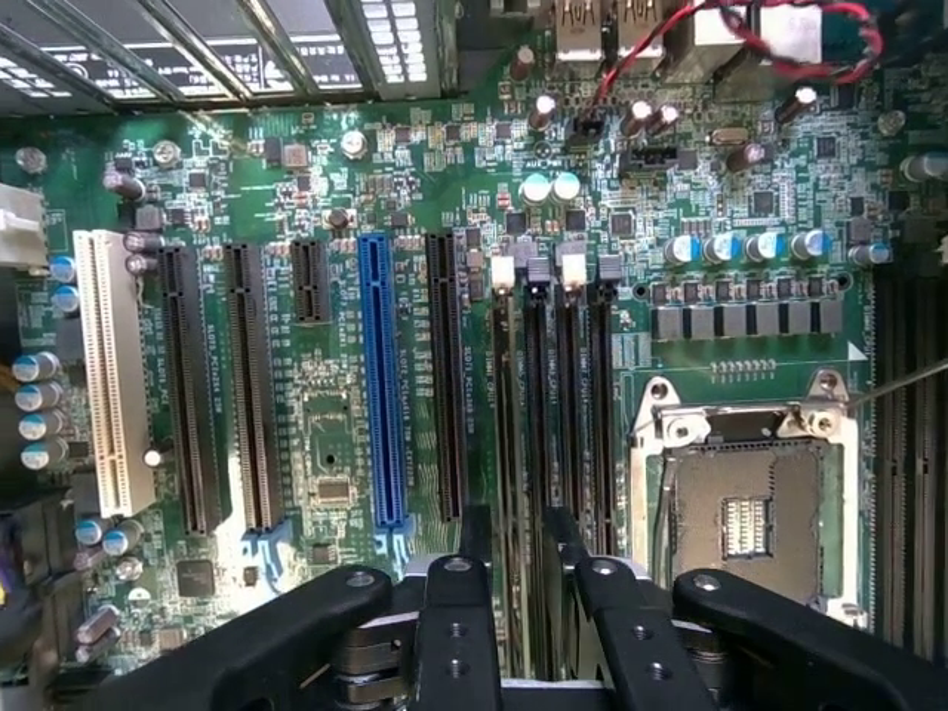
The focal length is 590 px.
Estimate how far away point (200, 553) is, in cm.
19.2
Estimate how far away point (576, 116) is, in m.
0.182
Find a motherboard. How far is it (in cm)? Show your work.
Position in the image: (334, 326)
Opposite edges: (52, 354), (874, 354)
Apparent span = 874 - 52 = 822 px
Physical span ≈ 26.6 cm
Distance from the camera = focal length * physical span / apparent span = 590 * 26.6 / 822 = 19.1 cm
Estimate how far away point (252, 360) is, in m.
0.183
